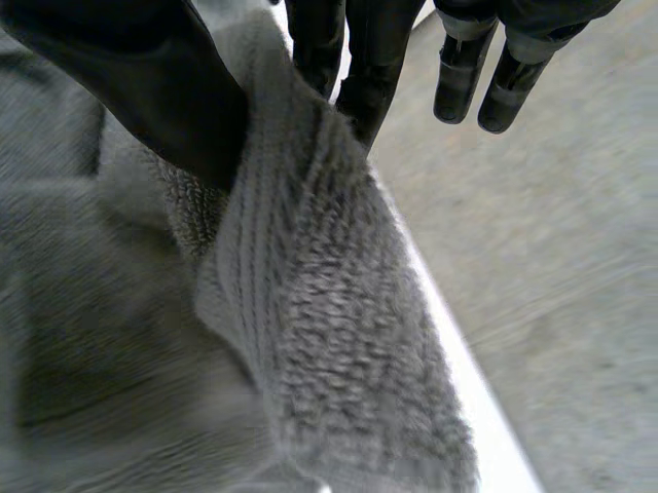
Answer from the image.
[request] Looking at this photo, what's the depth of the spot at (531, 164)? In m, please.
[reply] Roughly 0.623 metres from the viewpoint.
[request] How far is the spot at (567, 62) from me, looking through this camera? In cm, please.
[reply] Close to 62.1 centimetres.
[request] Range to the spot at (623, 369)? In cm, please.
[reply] I'd estimate 50.6 centimetres.
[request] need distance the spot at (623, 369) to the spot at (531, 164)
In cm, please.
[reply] About 31.0 centimetres apart.
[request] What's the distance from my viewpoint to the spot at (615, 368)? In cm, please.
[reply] Approximately 51.2 centimetres.
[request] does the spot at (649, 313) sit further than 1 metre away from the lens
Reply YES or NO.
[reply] NO.
